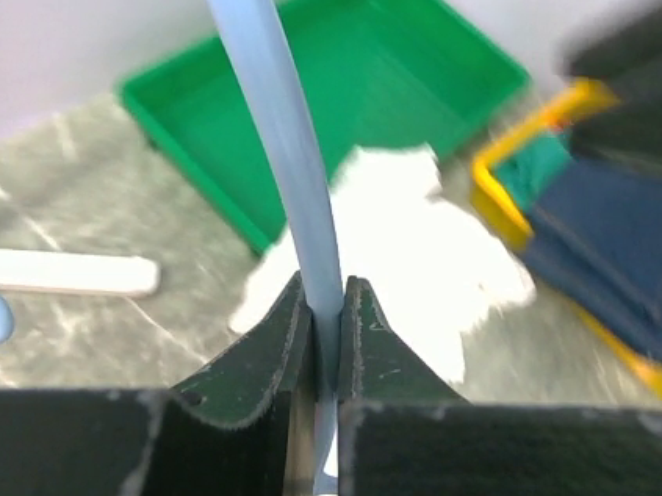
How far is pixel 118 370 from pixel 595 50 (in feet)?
1.466

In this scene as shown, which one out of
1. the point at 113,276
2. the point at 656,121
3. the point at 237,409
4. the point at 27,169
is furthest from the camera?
the point at 27,169

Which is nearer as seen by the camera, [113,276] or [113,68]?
[113,276]

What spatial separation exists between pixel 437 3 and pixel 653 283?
0.386 metres

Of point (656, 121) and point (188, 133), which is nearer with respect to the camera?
point (656, 121)

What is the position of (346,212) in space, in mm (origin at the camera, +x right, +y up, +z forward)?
(13, 30, 511)

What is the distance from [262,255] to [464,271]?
0.177m

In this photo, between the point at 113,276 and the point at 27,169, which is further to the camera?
the point at 27,169

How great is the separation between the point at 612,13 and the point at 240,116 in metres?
0.426

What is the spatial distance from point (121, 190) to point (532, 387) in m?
0.427

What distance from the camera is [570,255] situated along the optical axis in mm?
547

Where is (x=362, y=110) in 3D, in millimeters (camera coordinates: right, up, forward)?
(35, 153, 671)

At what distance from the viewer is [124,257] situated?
0.555 meters

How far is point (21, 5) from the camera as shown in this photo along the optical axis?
0.502 meters

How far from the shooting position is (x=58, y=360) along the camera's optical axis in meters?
0.509

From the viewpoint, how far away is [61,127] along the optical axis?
60.1cm

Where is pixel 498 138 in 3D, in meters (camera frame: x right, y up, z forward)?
(0.193, 0.126, 0.692)

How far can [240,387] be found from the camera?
81 mm

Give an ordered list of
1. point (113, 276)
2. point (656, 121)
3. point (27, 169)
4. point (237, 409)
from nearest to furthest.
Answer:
1. point (237, 409)
2. point (656, 121)
3. point (113, 276)
4. point (27, 169)

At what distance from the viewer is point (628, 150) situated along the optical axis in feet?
0.518

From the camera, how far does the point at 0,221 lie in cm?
55.0

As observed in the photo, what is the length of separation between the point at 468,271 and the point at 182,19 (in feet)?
1.272

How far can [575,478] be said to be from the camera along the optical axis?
0.031m
